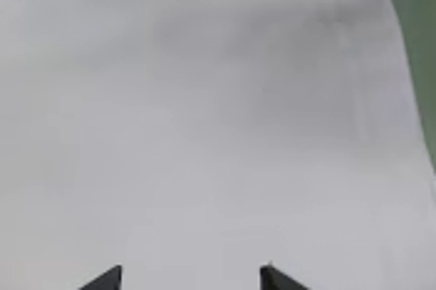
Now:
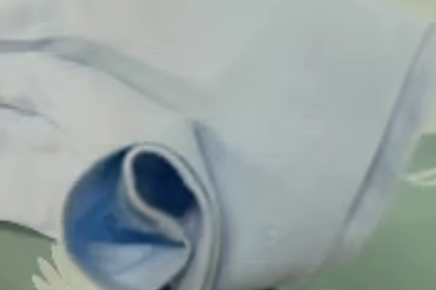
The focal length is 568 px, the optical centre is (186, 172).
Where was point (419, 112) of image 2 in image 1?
out of view
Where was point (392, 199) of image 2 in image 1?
out of view
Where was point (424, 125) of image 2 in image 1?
out of view
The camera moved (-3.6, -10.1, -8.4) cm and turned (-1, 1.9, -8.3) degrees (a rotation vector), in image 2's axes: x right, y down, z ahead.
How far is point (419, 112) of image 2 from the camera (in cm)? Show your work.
In image 1: out of view, so can't triangulate
Depth by eye ≈ 24.0 cm
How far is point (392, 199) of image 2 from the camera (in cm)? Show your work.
In image 1: out of view, so can't triangulate
Depth by eye ≈ 25.7 cm
